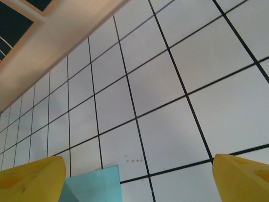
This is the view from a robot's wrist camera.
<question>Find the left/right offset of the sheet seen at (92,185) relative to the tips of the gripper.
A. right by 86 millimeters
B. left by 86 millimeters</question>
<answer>B</answer>
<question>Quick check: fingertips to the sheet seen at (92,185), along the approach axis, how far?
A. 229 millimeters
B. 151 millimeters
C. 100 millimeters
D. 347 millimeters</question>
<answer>B</answer>
